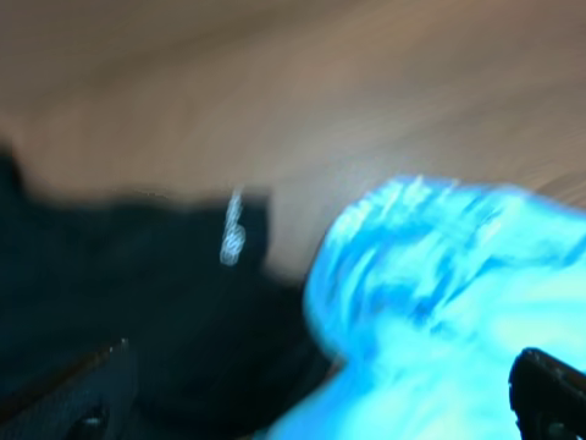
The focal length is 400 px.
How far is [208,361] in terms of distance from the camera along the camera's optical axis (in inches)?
14.86

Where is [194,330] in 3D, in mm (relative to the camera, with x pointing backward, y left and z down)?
(-383, 92, 104)

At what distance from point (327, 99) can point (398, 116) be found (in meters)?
0.07

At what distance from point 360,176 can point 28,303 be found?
0.34m

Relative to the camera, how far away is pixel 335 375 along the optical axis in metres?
0.36

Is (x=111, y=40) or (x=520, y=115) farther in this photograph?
(x=111, y=40)

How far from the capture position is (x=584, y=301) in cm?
32.4

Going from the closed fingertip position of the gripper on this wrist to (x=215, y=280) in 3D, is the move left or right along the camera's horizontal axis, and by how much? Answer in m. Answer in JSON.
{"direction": "left", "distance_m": 0.081}

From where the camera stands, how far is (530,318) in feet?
1.09

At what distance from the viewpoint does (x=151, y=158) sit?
41.5 cm

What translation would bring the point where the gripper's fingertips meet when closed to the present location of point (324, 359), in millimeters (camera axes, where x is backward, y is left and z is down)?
(-273, -23, 96)

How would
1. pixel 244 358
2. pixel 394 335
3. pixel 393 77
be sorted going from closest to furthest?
pixel 394 335 → pixel 244 358 → pixel 393 77

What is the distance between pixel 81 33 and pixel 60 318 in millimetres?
295

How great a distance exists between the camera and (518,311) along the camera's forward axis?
0.33 metres

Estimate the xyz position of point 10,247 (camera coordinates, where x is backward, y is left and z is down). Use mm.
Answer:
(-400, 269, 26)

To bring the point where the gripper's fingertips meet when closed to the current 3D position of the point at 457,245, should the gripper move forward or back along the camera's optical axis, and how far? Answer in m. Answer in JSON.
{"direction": "forward", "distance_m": 0.244}

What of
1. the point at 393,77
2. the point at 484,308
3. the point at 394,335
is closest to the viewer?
the point at 394,335

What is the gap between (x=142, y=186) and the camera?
41.1 centimetres

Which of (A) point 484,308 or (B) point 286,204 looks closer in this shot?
(A) point 484,308

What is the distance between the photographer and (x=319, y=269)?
35.8cm

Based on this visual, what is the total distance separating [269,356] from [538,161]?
330mm

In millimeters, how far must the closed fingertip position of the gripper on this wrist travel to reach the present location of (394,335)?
237

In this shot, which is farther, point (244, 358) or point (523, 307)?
point (244, 358)

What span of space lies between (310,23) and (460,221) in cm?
26.0

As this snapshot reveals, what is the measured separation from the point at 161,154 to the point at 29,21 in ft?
0.69

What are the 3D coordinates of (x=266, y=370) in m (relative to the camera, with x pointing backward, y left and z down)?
(-0.373, 0.024, 0.141)

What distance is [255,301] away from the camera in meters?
0.38
